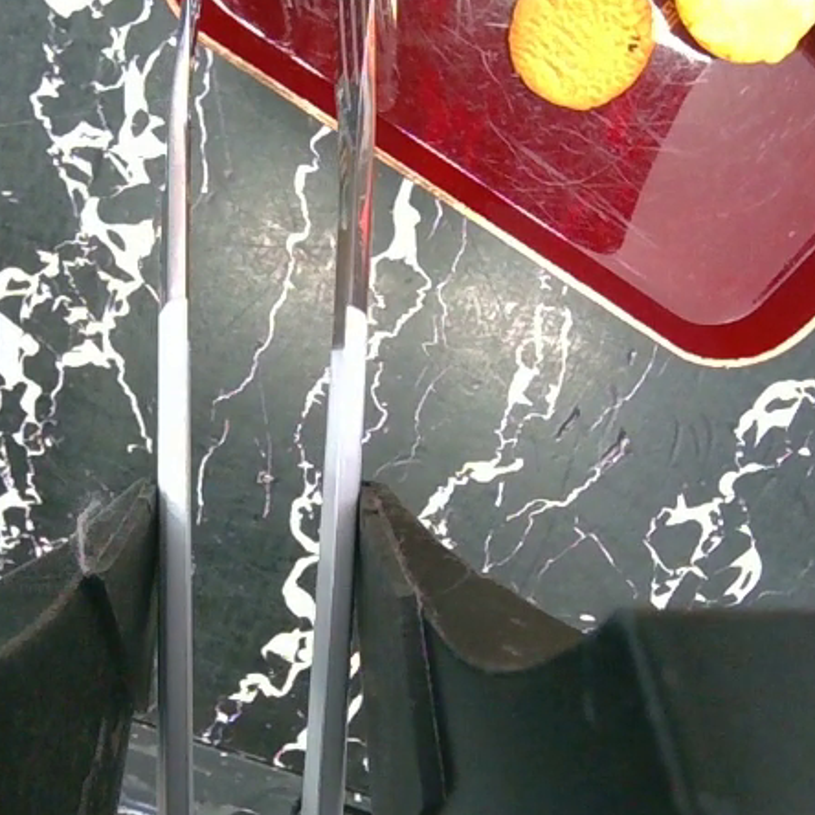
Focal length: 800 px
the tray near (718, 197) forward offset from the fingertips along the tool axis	133 millimetres.
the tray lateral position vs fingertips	Right 146 millimetres.
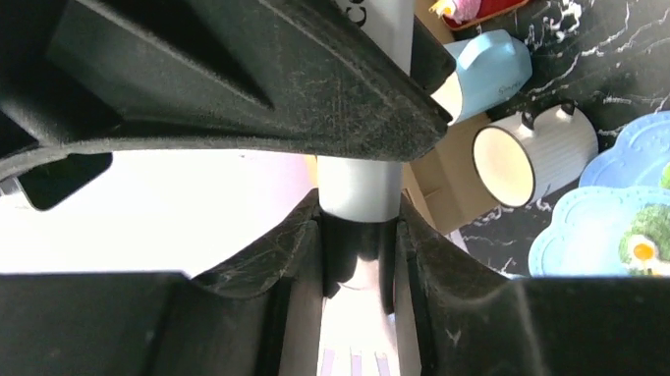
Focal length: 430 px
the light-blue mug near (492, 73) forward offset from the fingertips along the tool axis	250 millimetres.
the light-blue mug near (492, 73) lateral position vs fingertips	Right 132 millimetres.
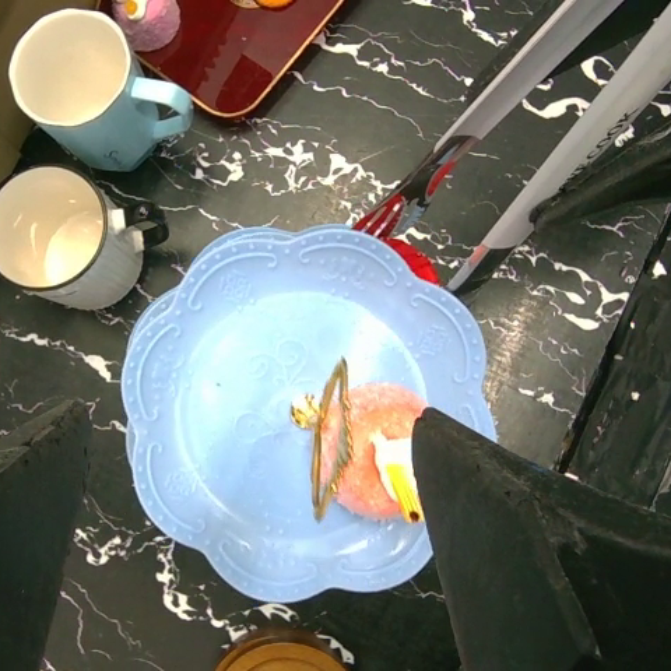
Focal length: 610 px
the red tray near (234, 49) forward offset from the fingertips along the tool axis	422 millimetres.
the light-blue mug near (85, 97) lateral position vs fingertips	Left 111 millimetres.
